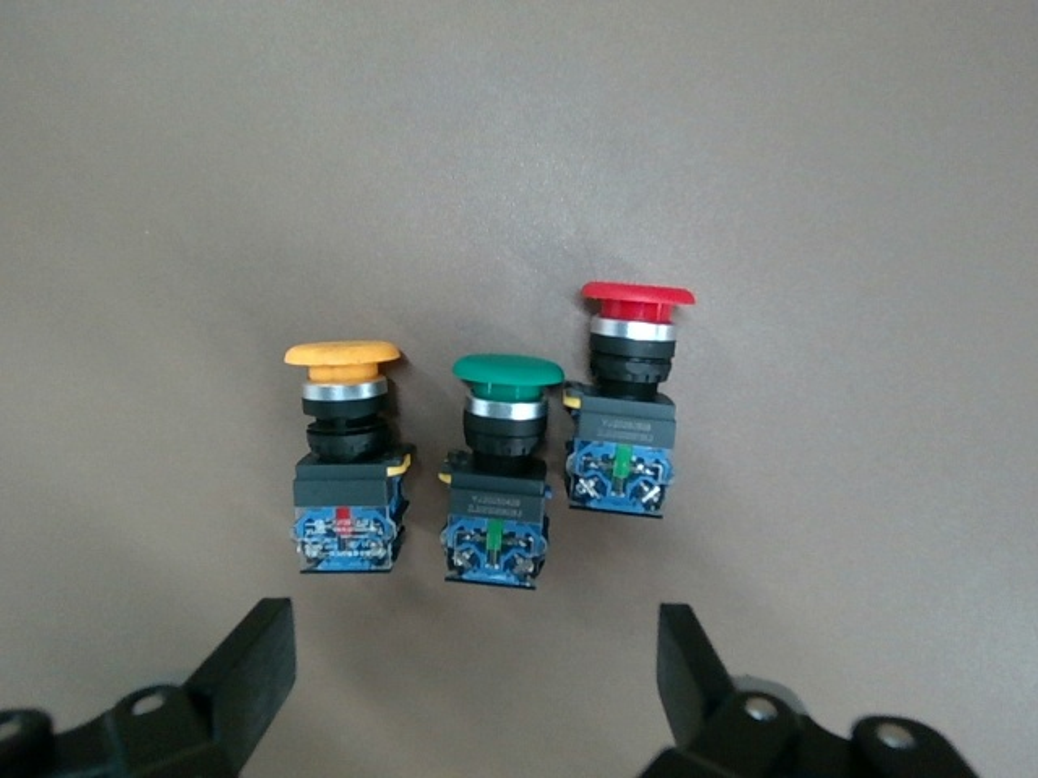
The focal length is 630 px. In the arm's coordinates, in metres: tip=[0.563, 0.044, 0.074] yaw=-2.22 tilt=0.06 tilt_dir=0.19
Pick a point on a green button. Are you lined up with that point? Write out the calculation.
Green button: pixel (505, 470)
Where the gripper would land: (497, 552)
Offset right in the image ≈ 0.002 m
Offset up in the image ≈ 0.028 m
Image right, in the arm's axes = (cos(yaw), sin(yaw)) = (cos(-2.22), sin(-2.22)) = (-0.605, -0.797)
Image up, in the arm's axes = (-sin(yaw), cos(yaw)) = (0.797, -0.605)
Move = offset right × image right + offset up × image up = 0.002 × (-0.605, -0.797) + 0.028 × (0.797, -0.605) = (0.021, -0.019) m
New position = tip + move = (0.563, 0.044) + (0.021, -0.019) = (0.584, 0.025) m
Length of the move = √(0.021² + (-0.019)²) = 0.028 m
Lined up (within 0.02 m)? 0.028 ≥ 0.02, so no
